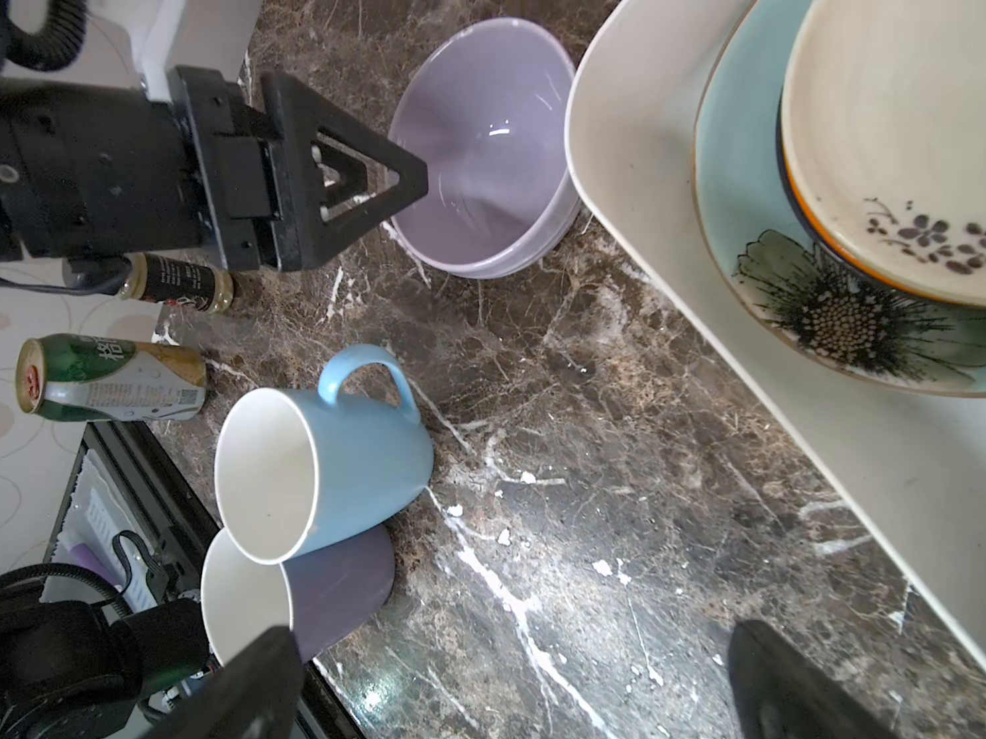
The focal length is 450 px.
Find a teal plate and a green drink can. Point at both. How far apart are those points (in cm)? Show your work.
Teal plate: pixel (912, 343), depth ≈ 17.9 cm
Green drink can: pixel (81, 379), depth ≈ 33.9 cm
Gap across the image ≈ 49.0 cm
Depth gap = 33.9 − 17.9 = 16.0 cm
Total distance = √(gap across the image² + depth gap²) = √(49.0² + 16.0²) = 51.5 cm
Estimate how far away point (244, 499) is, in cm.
24.7
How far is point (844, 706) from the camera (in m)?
0.069
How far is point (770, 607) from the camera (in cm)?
21.3
